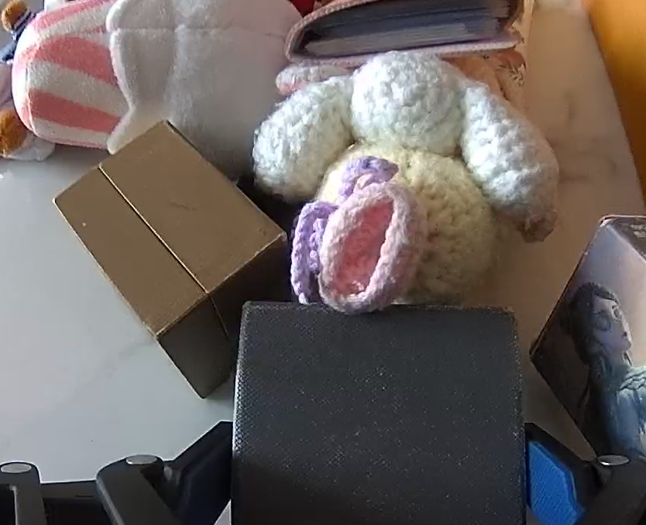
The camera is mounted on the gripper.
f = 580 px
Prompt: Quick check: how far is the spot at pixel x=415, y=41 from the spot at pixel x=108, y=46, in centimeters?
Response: 9.6 cm

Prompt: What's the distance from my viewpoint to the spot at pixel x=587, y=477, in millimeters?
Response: 91 mm

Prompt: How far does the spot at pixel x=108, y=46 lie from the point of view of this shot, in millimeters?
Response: 167 mm

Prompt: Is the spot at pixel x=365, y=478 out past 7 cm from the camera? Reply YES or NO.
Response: YES

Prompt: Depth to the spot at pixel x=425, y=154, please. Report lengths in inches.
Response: 5.6 in

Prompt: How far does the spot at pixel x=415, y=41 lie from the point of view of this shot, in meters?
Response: 0.160 m

